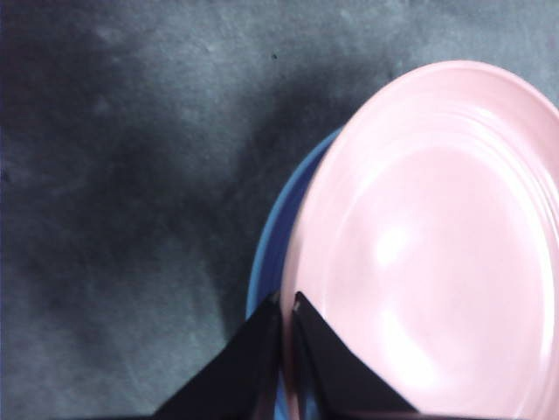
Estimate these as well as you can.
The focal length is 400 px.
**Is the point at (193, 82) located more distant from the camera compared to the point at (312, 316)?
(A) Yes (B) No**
A

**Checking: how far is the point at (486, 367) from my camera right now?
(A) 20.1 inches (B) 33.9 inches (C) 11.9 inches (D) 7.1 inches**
D

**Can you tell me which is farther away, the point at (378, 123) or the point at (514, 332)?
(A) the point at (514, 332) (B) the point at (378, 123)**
A

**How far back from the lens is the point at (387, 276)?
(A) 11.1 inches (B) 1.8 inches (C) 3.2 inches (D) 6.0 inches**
D

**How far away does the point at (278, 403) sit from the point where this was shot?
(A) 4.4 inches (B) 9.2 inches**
A

